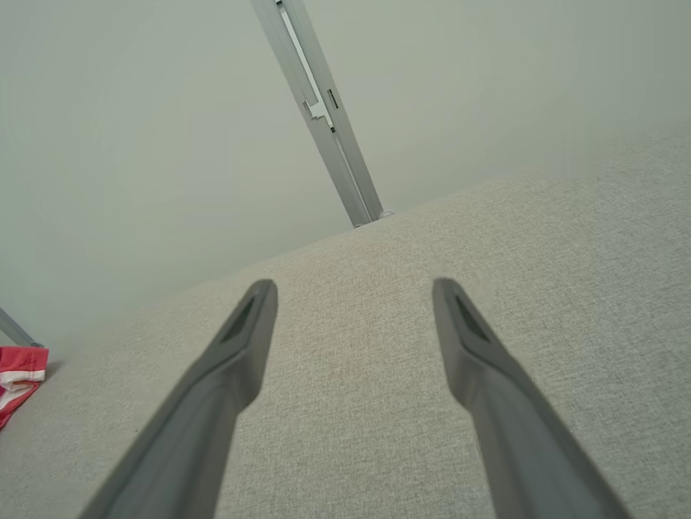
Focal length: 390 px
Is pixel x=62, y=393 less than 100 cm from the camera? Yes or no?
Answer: Yes
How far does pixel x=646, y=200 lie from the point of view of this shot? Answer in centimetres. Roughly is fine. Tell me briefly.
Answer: 33 cm, roughly.
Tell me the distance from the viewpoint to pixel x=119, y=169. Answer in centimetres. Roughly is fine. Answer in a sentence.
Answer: Its depth is about 72 cm.
